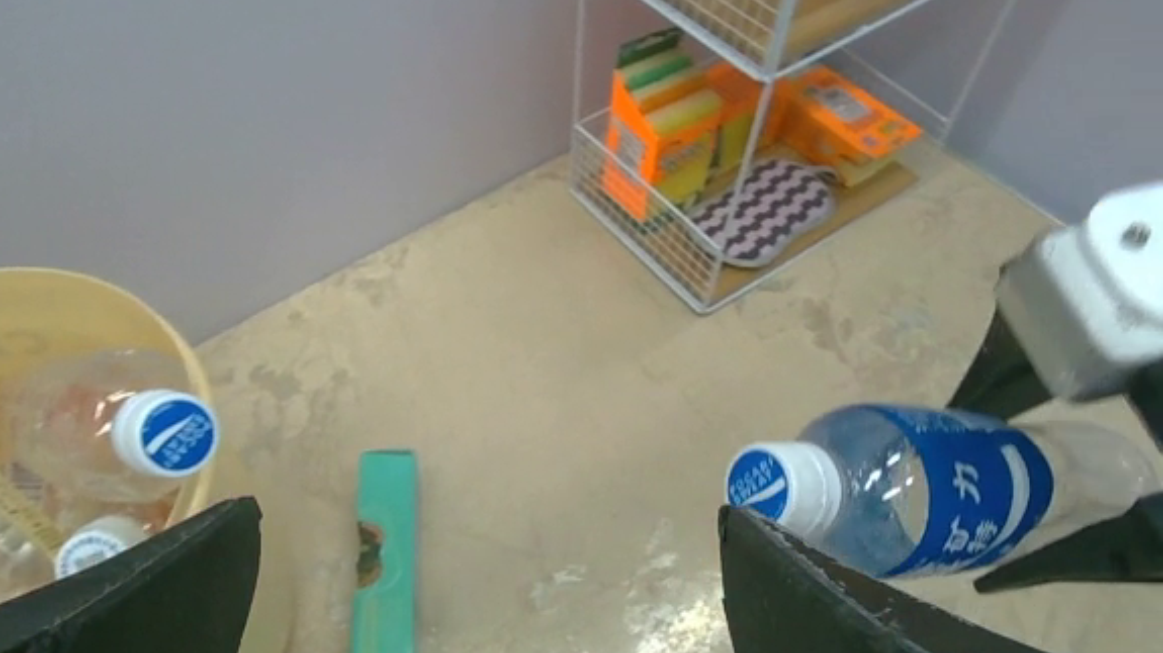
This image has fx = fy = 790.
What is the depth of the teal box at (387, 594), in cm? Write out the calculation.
Physical size ≈ 4.0 cm
Edges: (354, 594), (415, 594)
Size in the image = 415 − 354 = 61 px
Distance from the camera = focal length × physical size / size in the image = 790 × 4.0 / 61 = 51.8 cm
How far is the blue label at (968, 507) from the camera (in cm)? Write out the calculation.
Physical size ≈ 5.3 cm
Edges: (958, 413), (975, 566)
Size in the image = √((975 − 958)² + (566 − 413)²) = 154 px
Distance from the camera = focal length × physical size / size in the image = 790 × 5.3 / 154 = 27.2 cm
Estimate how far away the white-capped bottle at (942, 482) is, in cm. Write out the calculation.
Physical size ≈ 5.4 cm
Edges: (942, 411), (942, 571)
Size in the image = 571 − 411 = 160 px
Distance from the camera = focal length × physical size / size in the image = 790 × 5.4 / 160 = 26.7 cm
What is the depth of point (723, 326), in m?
0.70
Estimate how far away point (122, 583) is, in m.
0.10
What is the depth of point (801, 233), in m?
0.74
